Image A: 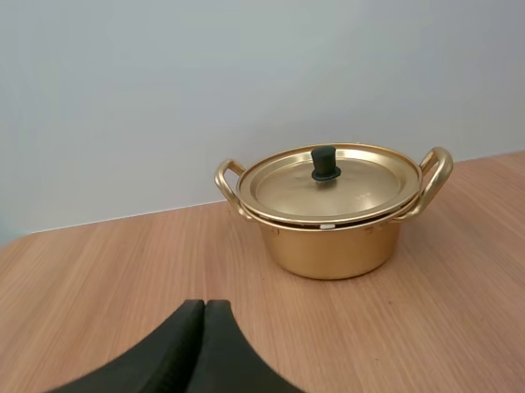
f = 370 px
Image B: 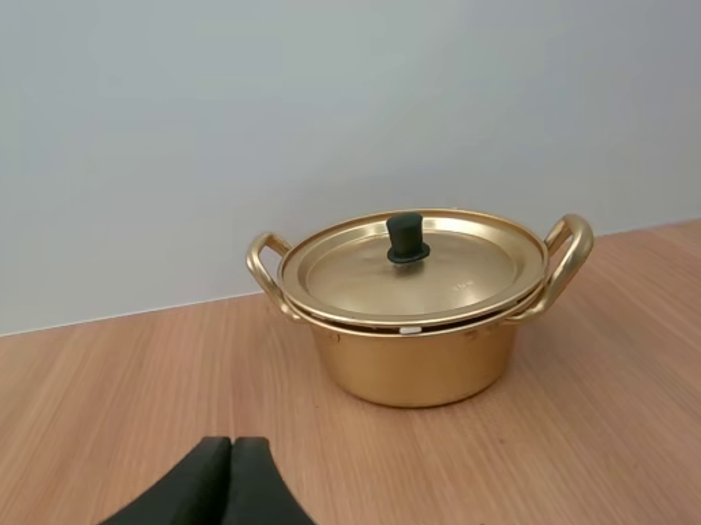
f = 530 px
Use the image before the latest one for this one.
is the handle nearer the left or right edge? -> right
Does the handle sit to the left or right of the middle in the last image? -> right
